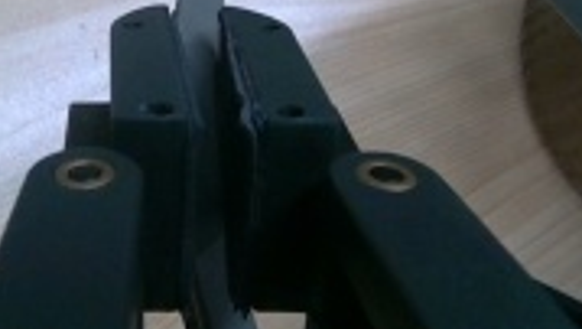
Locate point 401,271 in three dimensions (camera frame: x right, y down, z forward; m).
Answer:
(0.009, 0.009, 0.068)

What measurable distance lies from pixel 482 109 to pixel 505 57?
0.03 meters

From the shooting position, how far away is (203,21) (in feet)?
0.38

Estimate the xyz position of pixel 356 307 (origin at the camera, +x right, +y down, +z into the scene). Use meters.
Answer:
(0.006, 0.015, 0.081)

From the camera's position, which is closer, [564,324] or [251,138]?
[564,324]

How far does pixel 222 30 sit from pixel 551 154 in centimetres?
26.3

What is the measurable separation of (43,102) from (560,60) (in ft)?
0.73

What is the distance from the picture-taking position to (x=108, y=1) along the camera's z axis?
263mm

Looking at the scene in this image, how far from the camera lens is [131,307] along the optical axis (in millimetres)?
61

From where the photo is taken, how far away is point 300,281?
0.09 metres

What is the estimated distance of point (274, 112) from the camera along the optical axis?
0.283 feet

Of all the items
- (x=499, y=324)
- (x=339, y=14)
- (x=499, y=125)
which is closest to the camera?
(x=499, y=324)

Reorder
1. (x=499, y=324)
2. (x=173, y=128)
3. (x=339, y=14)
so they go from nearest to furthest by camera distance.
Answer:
(x=499, y=324)
(x=173, y=128)
(x=339, y=14)

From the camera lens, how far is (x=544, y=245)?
0.33m

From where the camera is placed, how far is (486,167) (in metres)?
0.33

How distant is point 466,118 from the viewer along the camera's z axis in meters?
0.33

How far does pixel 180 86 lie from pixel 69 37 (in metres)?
0.18

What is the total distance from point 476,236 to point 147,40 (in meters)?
0.05

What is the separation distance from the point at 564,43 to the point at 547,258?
9.2cm

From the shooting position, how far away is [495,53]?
0.34 meters

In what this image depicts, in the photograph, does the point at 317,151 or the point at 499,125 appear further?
the point at 499,125

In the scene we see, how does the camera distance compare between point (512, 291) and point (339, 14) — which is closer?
point (512, 291)

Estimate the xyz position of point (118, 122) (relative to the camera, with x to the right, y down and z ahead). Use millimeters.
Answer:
(-21, -5, 82)
